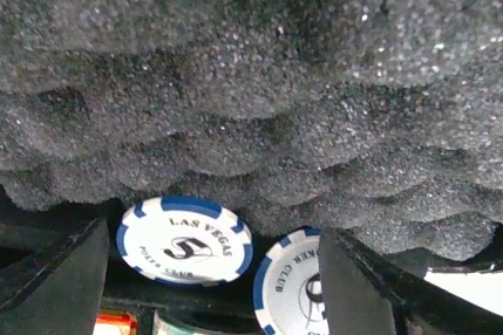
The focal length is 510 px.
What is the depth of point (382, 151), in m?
0.10
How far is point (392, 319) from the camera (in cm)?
8.6
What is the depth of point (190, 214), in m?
0.14
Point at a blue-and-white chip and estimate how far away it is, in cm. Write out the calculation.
Pixel: (184, 238)
Endpoints: (116, 240), (251, 240)
Span in pixels = 251 - 116 = 135 px
True span: about 3.9 cm
Depth = focal length * true span / span in pixels = 510 * 3.9 / 135 = 14.7 cm
